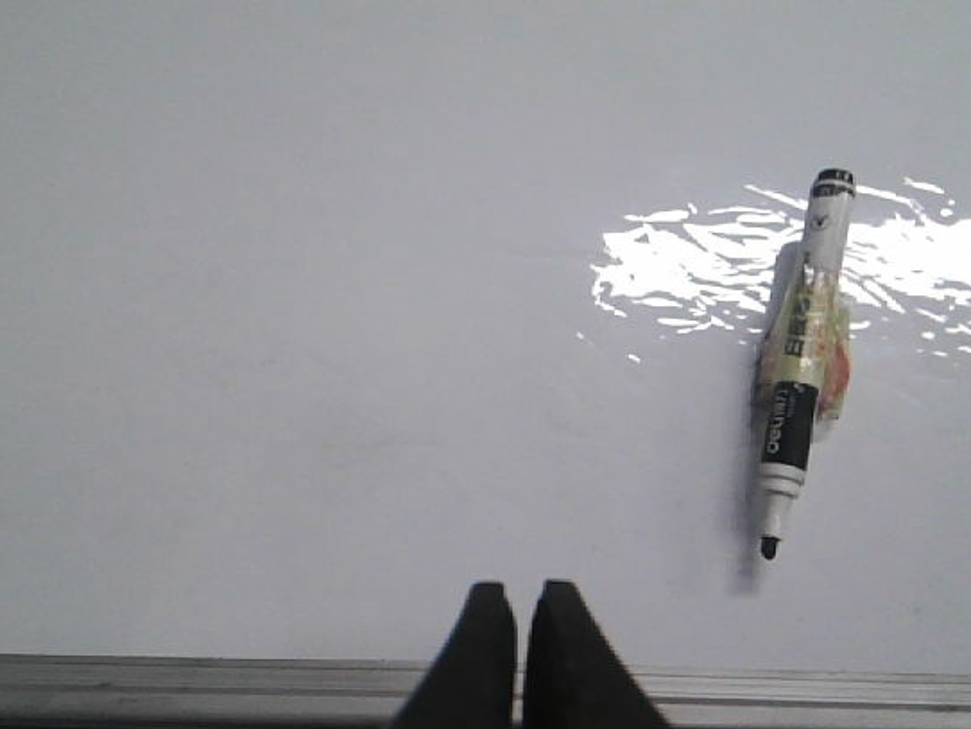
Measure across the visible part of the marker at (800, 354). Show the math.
Real size ≈ 13.5 cm
Opposite edges: (775, 555), (823, 171)
Size in the image = √((823 - 775)² + (555 - 171)²) = 387 px
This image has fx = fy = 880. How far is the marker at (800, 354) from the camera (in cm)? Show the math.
Distance from the camera = focal length · real size / size in the image = 880 · 13.5 / 387 = 30.7 cm
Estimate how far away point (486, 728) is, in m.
0.079
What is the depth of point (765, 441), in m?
0.293
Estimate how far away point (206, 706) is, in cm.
27.6
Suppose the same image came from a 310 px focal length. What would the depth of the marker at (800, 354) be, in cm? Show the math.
Distance from the camera = focal length · real size / size in the image = 310 · 13.5 / 387 = 10.8 cm
